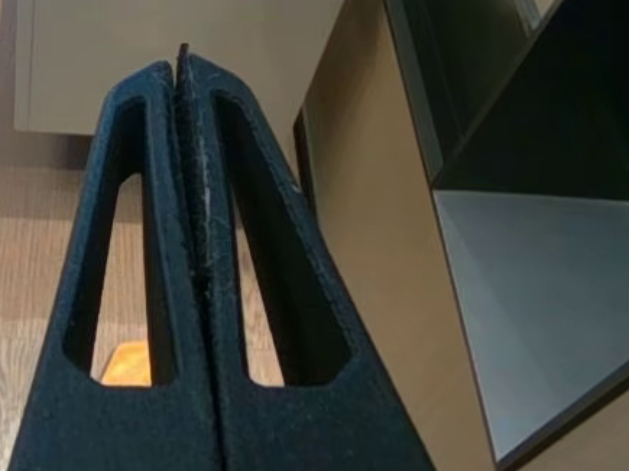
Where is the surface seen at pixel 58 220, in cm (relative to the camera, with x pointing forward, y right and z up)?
(130.2, -36.9, 2.0)

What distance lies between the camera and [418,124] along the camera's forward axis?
3.263 ft

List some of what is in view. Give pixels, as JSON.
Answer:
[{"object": "cloth", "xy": [127, 364]}]

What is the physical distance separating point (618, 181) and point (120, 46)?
569mm

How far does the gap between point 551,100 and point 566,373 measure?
0.807 ft

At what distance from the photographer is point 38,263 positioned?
1243 mm

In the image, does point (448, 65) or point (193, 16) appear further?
point (193, 16)

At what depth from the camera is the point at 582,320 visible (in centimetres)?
93.7

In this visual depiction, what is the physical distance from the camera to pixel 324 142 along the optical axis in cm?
127.2

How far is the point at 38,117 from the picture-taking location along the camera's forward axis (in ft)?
3.92

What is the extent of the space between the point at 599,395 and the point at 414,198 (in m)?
0.30

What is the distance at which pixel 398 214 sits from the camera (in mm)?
1052

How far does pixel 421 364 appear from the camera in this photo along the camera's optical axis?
3.217 ft

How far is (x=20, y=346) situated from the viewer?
1182 mm

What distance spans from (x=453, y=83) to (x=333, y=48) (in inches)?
12.82

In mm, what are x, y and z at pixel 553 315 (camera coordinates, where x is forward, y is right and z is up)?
(934, 210, -70)
